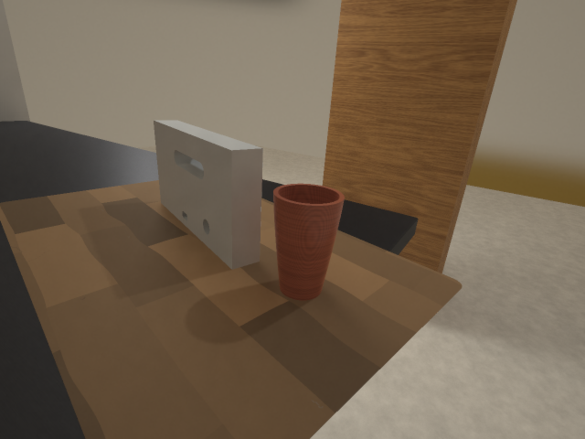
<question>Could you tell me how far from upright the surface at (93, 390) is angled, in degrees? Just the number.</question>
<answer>90</answer>
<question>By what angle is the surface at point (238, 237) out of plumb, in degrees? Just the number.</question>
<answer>0</answer>
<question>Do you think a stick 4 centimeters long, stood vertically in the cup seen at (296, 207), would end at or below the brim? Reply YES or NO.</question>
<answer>YES.</answer>
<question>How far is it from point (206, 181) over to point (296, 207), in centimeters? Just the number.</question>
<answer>13</answer>
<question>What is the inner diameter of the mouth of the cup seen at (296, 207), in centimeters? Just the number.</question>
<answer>5</answer>
